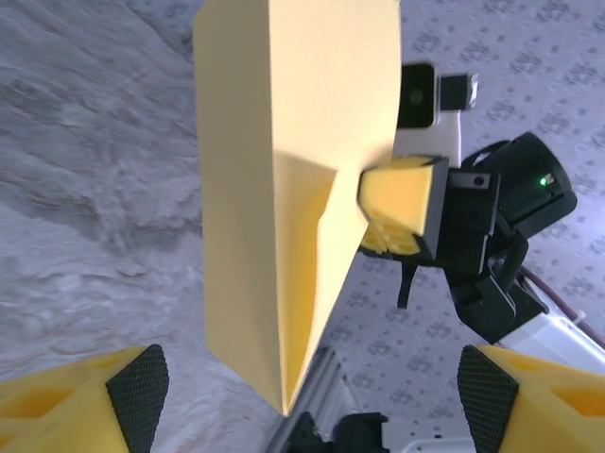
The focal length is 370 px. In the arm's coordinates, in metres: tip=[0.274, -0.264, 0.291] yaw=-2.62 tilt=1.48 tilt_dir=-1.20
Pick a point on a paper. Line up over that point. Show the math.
Paper: at (297, 75)
Going straight down, the gripper lands: left of the picture
Error right in the picture ≈ -0.047 m, after correcting for the viewing angle (in raw pixels, the point is right of the landing spot)
Error up in the picture ≈ 0.081 m
Picture right, in the arm's axes = (cos(yaw), sin(yaw)) = (cos(-2.62), sin(-2.62)) = (-0.867, -0.498)
Picture up, in the arm's axes = (-sin(yaw), cos(yaw)) = (0.498, -0.867)
Move = error right × picture right + error up × picture up = -0.047 × (-0.867, -0.498) + 0.081 × (0.498, -0.867) = (0.081, -0.047) m
New position = tip + move = (0.274, -0.264) + (0.081, -0.047) = (0.355, -0.311) m
Length of the move = √(0.081² + (-0.047)²) = 0.094 m
Lined up before moving (within 0.02 m)? 0.094 ≥ 0.02, so no
